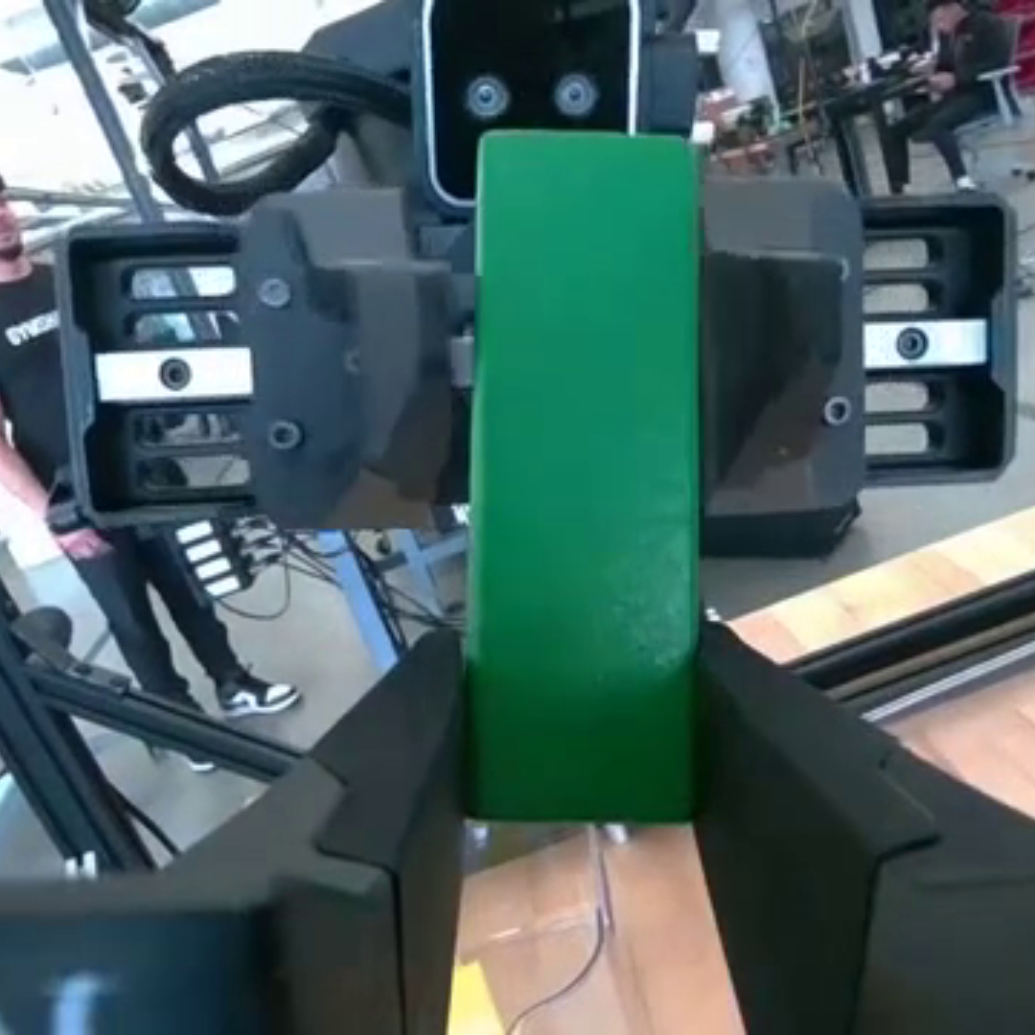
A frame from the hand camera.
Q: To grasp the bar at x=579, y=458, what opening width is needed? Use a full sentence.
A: Side to side, the width of the bar at x=579, y=458 is about 2.3 cm.
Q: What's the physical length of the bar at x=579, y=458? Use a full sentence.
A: The actual length of the bar at x=579, y=458 is close to 7.0 cm.
